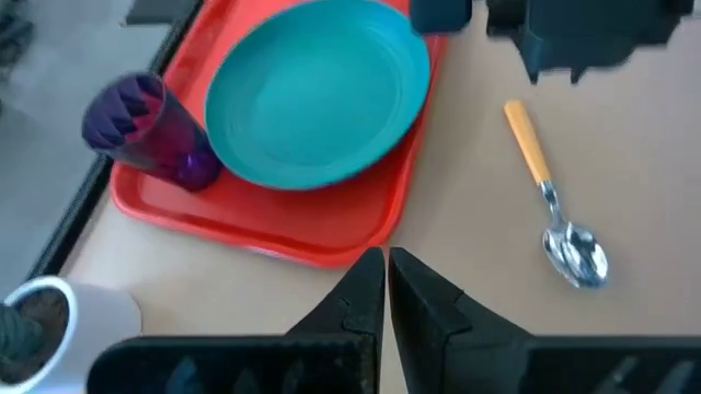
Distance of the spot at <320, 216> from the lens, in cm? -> Looks like 38.2 cm.
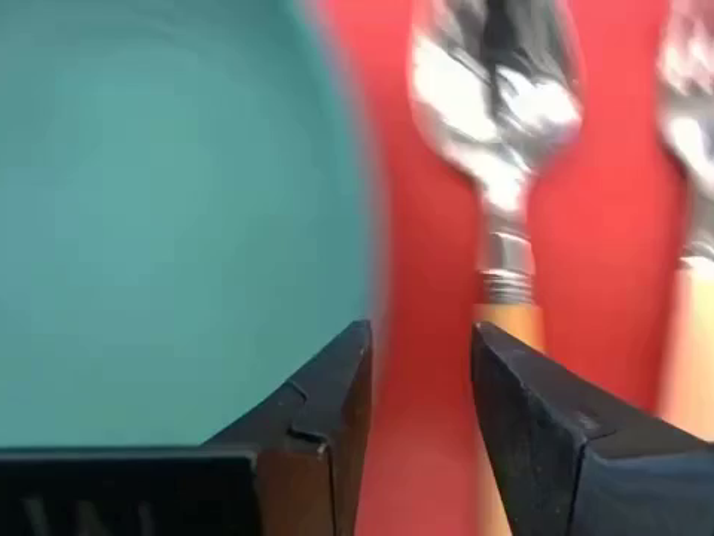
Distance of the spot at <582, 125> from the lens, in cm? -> Looks like 14.3 cm.
